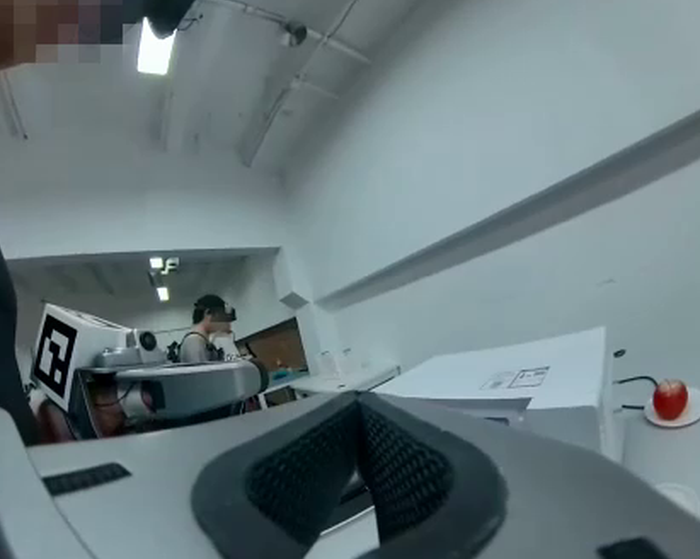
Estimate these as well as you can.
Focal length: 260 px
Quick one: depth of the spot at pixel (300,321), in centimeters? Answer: Roughly 295.4 centimeters.
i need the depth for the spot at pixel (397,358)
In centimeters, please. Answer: Roughly 205.5 centimeters.
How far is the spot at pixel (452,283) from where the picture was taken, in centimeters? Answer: Roughly 159.3 centimeters.
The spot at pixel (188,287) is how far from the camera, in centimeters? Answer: Roughly 476.9 centimeters.
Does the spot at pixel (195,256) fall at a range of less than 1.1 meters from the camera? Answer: No.
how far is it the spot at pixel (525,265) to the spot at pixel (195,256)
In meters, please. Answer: Roughly 2.882 meters.
